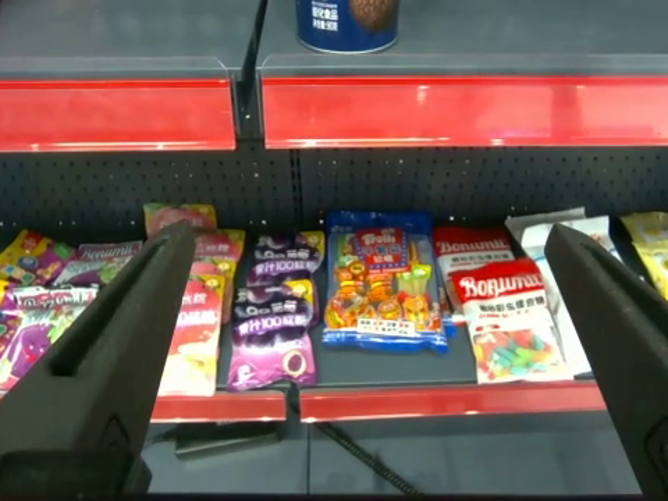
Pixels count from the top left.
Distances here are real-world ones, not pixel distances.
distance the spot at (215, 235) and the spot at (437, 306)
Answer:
0.357 m
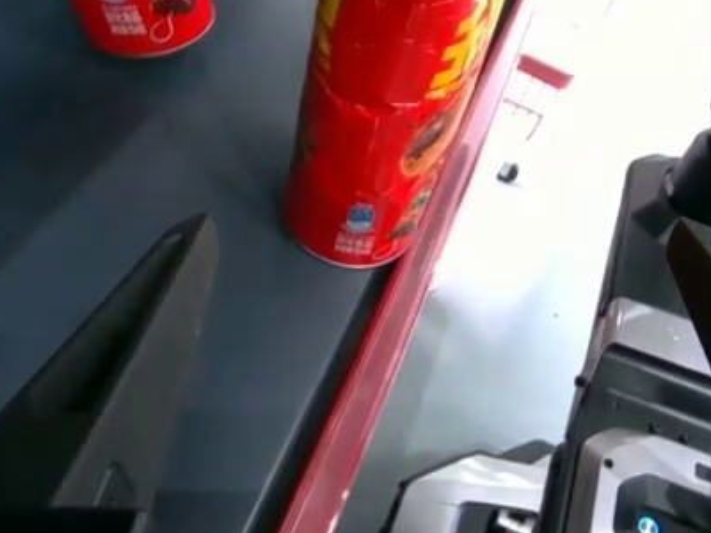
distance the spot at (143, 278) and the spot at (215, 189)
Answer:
0.183 m
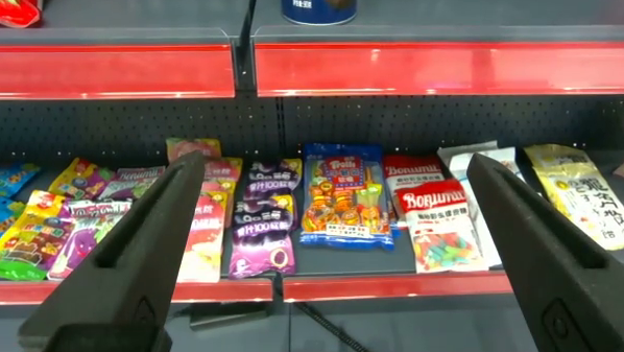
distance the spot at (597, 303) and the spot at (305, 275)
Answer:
0.515 m
